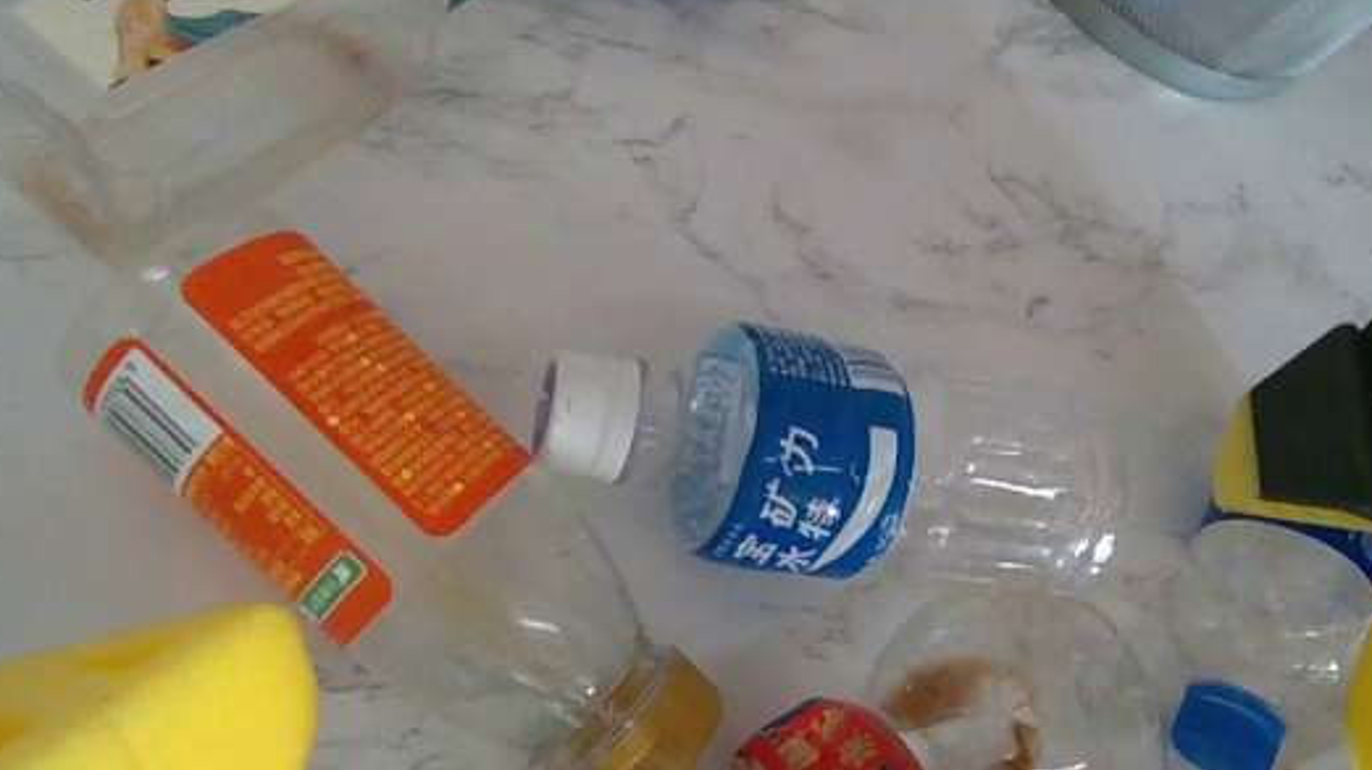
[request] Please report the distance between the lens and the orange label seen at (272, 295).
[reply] around 214 mm
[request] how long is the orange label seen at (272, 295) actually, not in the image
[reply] around 74 mm
